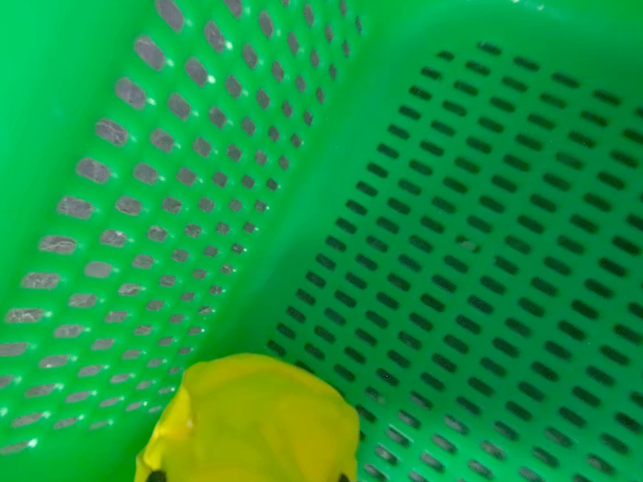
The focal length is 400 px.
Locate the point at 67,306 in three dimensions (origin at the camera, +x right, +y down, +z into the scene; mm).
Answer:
(-49, 12, 69)

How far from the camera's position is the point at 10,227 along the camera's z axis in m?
0.052

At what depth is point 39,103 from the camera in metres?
0.049

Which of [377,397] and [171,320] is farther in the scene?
[377,397]

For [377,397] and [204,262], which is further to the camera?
[377,397]

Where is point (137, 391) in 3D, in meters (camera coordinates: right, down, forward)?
(-0.051, 0.039, 0.102)

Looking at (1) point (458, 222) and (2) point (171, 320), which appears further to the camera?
(1) point (458, 222)

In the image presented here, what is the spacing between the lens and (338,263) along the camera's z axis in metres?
0.136

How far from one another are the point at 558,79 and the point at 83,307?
0.143 meters

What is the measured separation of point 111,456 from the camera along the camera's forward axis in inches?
3.99

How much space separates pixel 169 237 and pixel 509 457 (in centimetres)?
11.6

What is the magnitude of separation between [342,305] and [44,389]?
0.089m

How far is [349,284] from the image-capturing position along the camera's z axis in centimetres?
13.6

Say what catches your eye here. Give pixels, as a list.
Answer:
- yellow pear [248,419]

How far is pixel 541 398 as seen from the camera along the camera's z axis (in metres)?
0.128

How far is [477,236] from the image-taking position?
0.436 feet

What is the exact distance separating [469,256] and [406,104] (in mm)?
49

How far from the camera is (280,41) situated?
0.096 m
